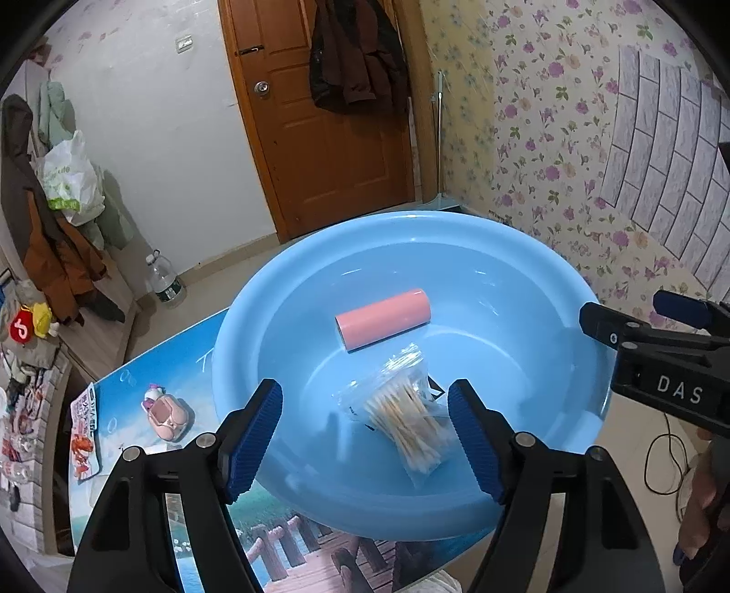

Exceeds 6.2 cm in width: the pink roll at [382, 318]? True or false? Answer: False.
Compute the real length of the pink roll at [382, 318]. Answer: 8.7 cm.
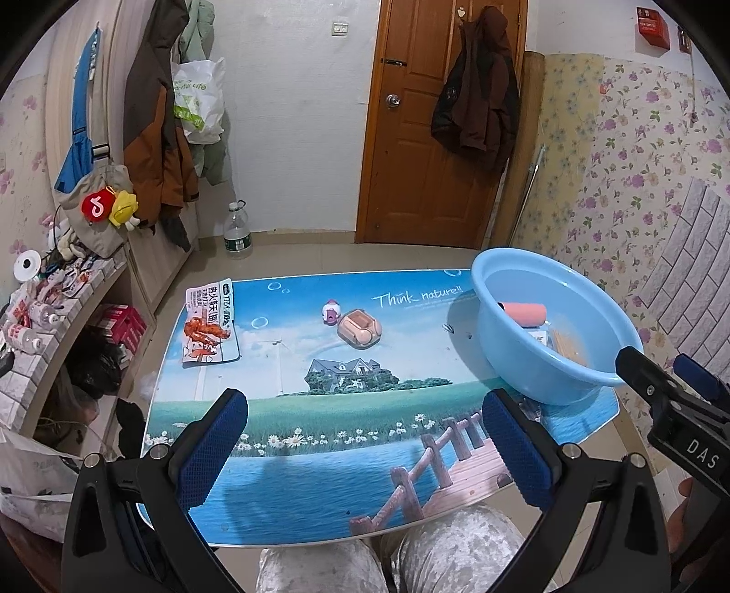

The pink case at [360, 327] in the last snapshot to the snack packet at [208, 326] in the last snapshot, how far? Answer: 18.7 cm.
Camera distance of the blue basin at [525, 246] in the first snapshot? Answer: 20.0 cm.
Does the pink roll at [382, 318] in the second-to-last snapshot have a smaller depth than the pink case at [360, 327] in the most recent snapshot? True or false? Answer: True.
